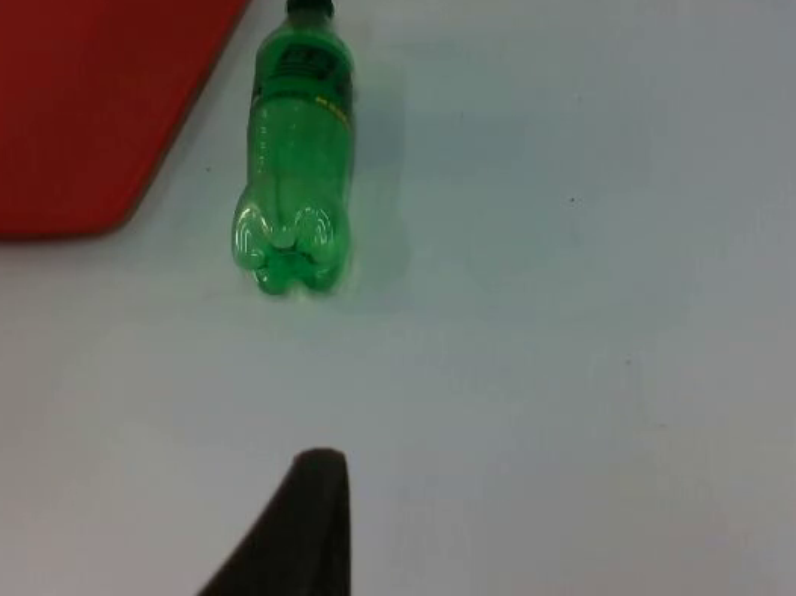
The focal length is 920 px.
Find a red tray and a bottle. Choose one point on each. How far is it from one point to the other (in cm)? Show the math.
Red tray: at (73, 17), depth ≈ 67.4 cm
Bottle: at (291, 229), depth ≈ 46.0 cm
Gap in the image plane ≈ 24.1 cm
Depth gap = 67.4 - 46.0 = 21.4 cm
Total distance = √(gap in the image plane² + depth gap²) = √(24.1² + 21.4²) = 32.2 cm
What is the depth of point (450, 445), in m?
0.432
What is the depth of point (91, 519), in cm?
42.1
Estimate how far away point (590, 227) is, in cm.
51.3
